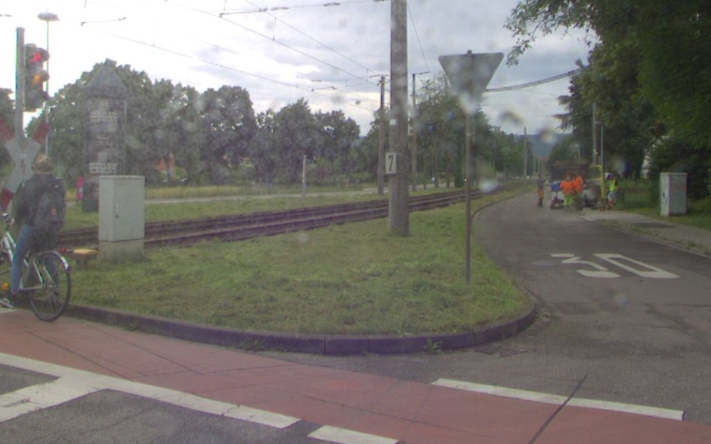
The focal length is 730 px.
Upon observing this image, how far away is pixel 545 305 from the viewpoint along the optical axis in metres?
9.82

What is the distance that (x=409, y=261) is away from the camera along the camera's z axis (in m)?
12.4

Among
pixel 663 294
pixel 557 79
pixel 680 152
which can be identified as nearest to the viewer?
pixel 663 294

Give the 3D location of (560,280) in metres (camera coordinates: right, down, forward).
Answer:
(3.23, 0.87, 12.19)

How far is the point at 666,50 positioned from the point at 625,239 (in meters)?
8.12

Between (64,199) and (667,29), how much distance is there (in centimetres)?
2564

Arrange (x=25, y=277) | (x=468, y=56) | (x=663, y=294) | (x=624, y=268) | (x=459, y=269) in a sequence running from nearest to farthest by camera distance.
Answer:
1. (x=25, y=277)
2. (x=468, y=56)
3. (x=663, y=294)
4. (x=459, y=269)
5. (x=624, y=268)

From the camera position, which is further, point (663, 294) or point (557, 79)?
point (557, 79)

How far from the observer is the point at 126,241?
11.4 m

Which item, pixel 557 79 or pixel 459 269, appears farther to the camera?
pixel 557 79

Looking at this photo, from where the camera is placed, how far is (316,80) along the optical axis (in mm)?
32423

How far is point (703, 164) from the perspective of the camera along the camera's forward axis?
31479 millimetres

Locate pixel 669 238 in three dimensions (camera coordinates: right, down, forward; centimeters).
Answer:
(803, 36, 1996)

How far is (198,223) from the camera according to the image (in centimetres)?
2487

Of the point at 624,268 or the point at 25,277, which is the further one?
the point at 624,268

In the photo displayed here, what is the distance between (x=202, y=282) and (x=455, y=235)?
11.4 m

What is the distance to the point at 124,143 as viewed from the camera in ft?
83.3

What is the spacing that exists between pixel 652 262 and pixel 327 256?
6.39m

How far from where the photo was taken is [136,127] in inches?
2956

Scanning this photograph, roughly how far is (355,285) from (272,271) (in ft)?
4.87

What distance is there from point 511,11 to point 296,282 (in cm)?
1866

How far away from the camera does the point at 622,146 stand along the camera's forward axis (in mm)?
57853

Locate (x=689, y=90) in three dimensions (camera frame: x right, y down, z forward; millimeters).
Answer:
(10373, -4012, 23937)
